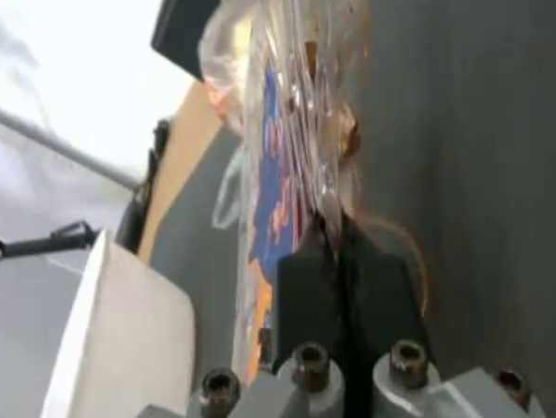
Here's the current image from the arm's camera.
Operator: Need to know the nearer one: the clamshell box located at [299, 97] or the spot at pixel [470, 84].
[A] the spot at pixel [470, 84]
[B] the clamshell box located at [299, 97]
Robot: [B] the clamshell box located at [299, 97]
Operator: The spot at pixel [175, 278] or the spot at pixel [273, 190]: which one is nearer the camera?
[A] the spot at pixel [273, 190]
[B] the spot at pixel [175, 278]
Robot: [A] the spot at pixel [273, 190]
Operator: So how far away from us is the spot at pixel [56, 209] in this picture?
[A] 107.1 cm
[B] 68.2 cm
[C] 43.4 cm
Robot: [A] 107.1 cm
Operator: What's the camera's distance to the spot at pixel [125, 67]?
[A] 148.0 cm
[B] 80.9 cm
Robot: [B] 80.9 cm
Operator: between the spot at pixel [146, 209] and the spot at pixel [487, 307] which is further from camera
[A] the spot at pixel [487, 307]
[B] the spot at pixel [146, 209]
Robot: [B] the spot at pixel [146, 209]
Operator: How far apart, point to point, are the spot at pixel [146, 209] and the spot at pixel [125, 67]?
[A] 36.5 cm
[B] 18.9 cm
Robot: [B] 18.9 cm
